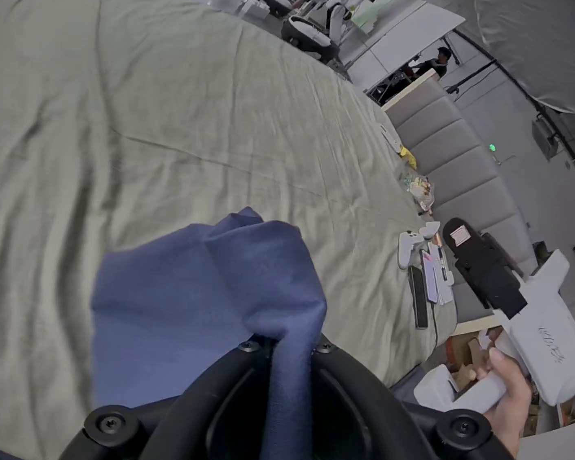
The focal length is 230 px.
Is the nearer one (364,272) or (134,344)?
(134,344)

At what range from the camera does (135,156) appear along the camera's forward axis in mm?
235

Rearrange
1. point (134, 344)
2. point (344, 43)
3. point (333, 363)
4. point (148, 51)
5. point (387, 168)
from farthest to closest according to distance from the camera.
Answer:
1. point (344, 43)
2. point (387, 168)
3. point (148, 51)
4. point (134, 344)
5. point (333, 363)

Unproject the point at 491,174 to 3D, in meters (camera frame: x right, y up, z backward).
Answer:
(0.777, 0.212, -0.643)

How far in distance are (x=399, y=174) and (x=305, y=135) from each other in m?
0.462

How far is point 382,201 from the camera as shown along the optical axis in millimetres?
594

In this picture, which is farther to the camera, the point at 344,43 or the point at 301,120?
the point at 344,43

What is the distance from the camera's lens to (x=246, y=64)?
0.477 meters

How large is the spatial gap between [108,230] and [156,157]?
0.113m

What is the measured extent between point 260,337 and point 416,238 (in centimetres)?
57.3

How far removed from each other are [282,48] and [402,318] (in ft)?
3.060

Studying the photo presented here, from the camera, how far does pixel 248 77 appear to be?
45.6 cm

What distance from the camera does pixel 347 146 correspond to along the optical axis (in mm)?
599

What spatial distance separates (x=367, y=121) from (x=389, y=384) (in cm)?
87.2

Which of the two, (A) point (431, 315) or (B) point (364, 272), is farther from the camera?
(A) point (431, 315)

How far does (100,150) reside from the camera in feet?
0.677

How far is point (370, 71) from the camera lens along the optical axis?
97.46 inches

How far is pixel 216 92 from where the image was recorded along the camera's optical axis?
0.368 meters

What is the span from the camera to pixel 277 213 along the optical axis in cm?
34.3

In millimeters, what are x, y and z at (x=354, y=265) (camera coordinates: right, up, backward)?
(124, -64, -413)

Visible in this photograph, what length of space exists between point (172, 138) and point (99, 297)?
0.221 m

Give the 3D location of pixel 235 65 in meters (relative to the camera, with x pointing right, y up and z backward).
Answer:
(-0.122, 0.385, -0.448)

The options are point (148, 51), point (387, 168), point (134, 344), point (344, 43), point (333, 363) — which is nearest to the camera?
point (333, 363)
